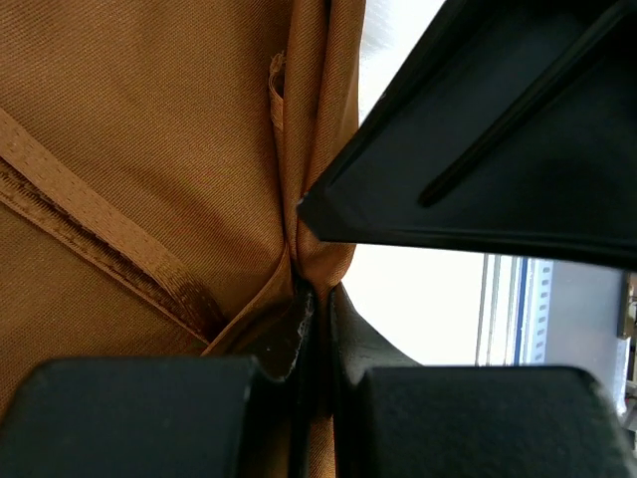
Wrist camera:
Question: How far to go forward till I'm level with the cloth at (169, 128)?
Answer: 0.011 meters

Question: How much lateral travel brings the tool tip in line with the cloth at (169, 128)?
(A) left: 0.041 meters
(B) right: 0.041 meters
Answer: A

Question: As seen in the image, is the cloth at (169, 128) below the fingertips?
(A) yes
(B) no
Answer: B

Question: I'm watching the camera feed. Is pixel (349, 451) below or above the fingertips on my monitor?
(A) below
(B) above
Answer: A

